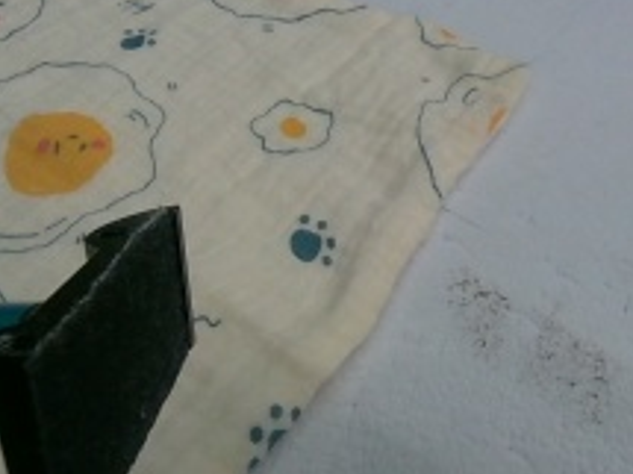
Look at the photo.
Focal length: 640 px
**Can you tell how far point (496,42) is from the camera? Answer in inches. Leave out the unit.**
10.0

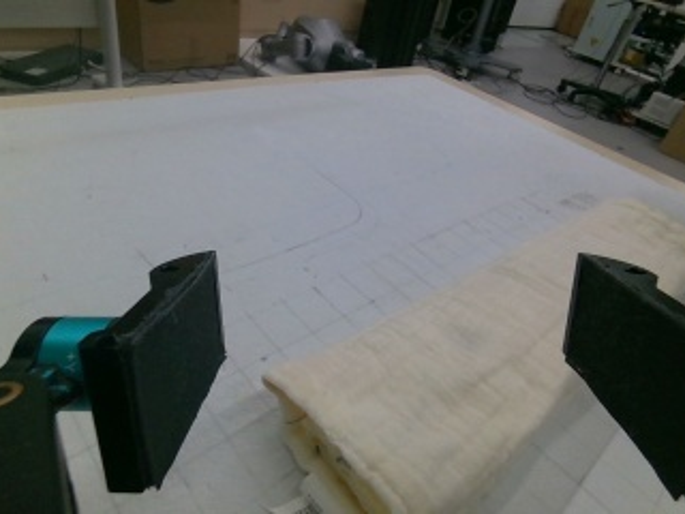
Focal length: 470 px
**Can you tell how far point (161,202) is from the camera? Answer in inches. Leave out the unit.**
11.0

